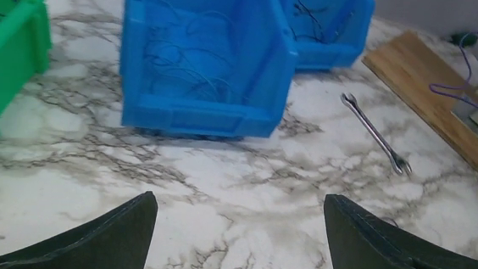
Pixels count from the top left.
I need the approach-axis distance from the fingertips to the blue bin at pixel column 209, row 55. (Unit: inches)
Looks like 11.7 in.

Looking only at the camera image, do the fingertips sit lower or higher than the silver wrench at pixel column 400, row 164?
The fingertips are lower in the camera image.

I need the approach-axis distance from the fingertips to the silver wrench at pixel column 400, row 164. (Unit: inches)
Looks like 8.5 in.

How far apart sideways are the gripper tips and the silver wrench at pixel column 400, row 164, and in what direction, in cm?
About 21.0 cm right, I think.

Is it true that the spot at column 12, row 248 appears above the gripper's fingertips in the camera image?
No.

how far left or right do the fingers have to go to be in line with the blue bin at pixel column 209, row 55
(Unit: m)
Maybe 0.054 m left.

